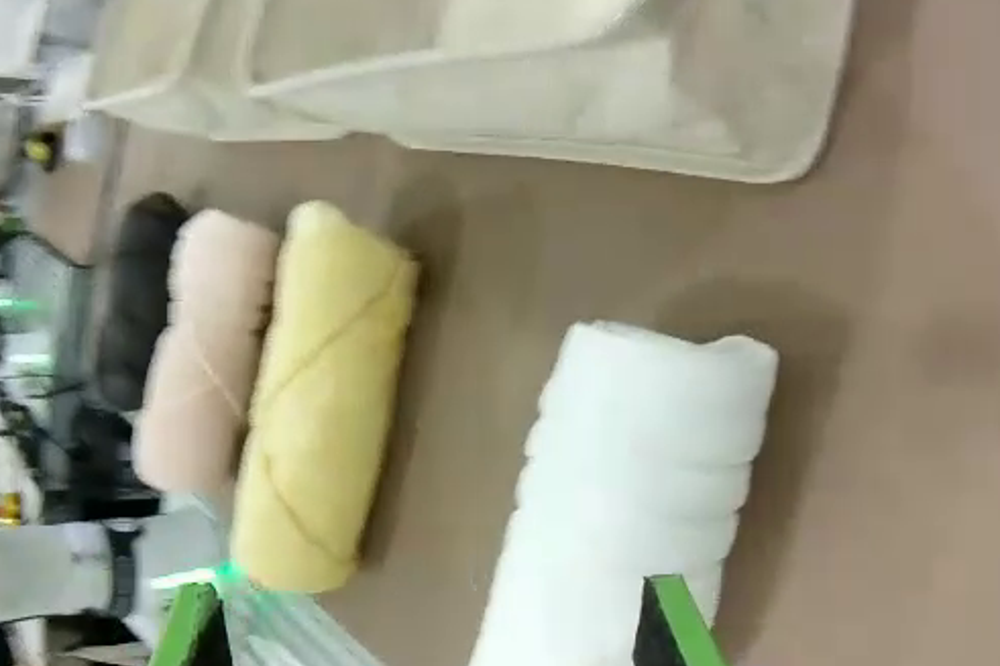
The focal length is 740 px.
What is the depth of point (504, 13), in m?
0.393
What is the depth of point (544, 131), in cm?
29.0
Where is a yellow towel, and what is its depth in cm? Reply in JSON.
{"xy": [347, 284], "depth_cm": 39.0}
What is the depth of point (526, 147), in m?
0.362
